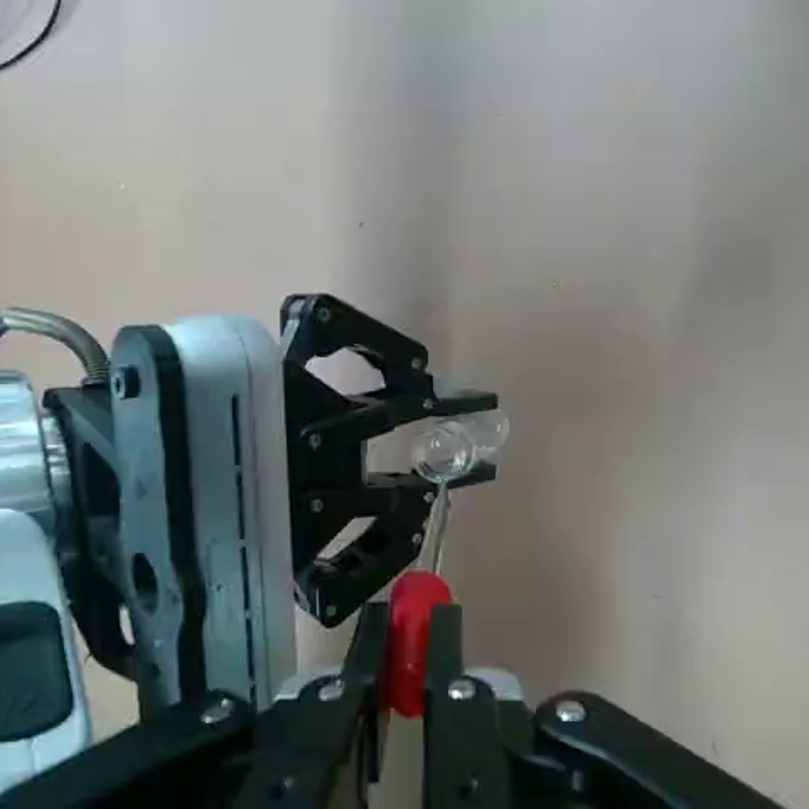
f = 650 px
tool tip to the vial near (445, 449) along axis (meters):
0.135
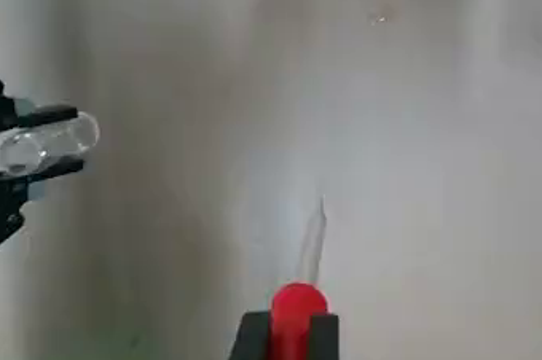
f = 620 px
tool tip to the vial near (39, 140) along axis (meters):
0.222
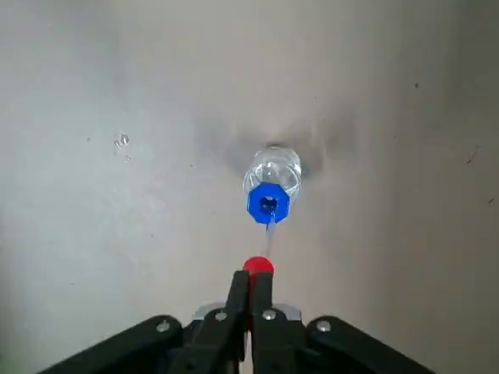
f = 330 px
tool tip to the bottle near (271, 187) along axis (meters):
0.117
